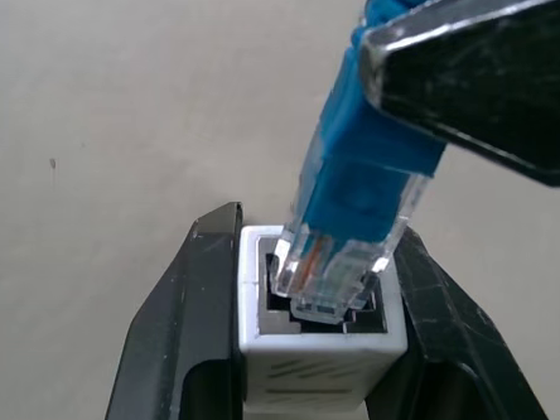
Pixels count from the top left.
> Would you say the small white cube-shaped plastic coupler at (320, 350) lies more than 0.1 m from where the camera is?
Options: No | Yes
No
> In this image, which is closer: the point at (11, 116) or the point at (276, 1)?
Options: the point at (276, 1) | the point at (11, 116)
the point at (11, 116)
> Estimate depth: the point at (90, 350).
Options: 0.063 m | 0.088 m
0.088 m
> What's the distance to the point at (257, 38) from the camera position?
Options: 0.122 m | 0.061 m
0.122 m
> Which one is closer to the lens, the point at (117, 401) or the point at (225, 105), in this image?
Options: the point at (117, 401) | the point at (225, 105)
the point at (117, 401)
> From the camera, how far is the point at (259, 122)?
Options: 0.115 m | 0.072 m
0.115 m
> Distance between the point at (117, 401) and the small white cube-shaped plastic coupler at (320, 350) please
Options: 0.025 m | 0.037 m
0.025 m
